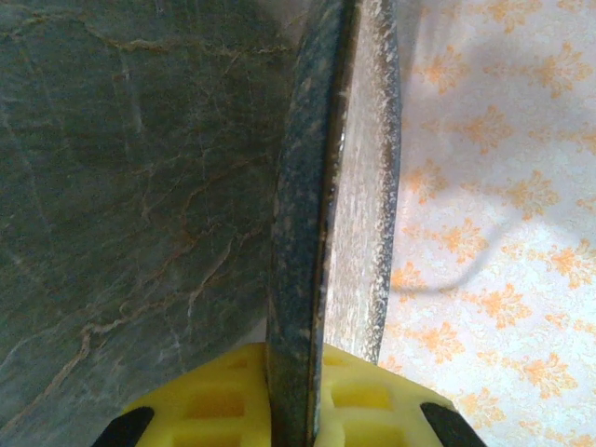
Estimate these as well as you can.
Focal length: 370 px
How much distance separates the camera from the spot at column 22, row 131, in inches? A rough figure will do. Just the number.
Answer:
3
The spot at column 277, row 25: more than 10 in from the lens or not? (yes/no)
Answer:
No.
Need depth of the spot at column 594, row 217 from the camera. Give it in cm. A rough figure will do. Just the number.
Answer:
41
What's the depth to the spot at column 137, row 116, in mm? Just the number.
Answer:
115
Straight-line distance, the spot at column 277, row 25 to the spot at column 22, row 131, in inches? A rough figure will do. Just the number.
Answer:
5
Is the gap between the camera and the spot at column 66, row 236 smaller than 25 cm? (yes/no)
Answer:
Yes.
